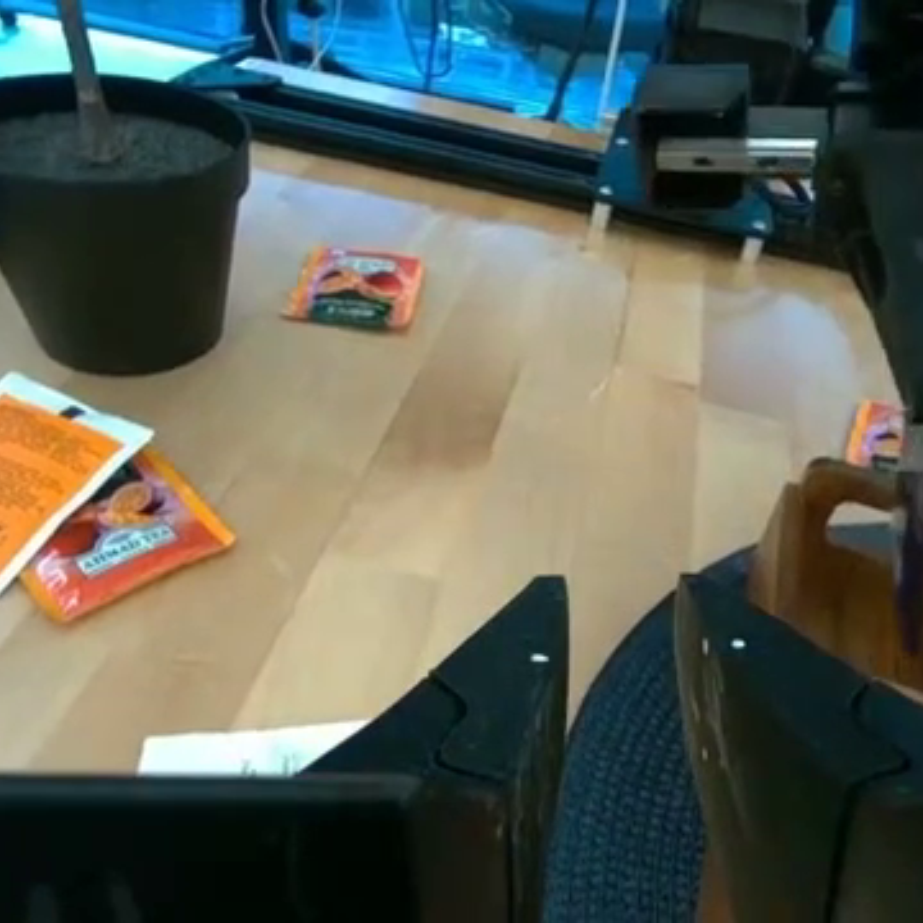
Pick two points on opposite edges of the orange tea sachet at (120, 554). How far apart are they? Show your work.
True size ≈ 6.8 cm
Opposite edges: (49, 617), (194, 490)
Size in the image = √((194 − 49)² + (617 − 490)²) = 193 px
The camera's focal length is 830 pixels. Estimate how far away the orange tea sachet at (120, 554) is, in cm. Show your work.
Depth = focal length × true size / size in the image = 830 × 6.8 / 193 = 29.2 cm
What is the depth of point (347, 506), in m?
0.34
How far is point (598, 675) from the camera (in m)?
0.29
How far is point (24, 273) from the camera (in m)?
0.33
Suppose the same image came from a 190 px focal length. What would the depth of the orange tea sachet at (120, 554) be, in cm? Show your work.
Depth = focal length × true size / size in the image = 190 × 6.8 / 193 = 6.7 cm
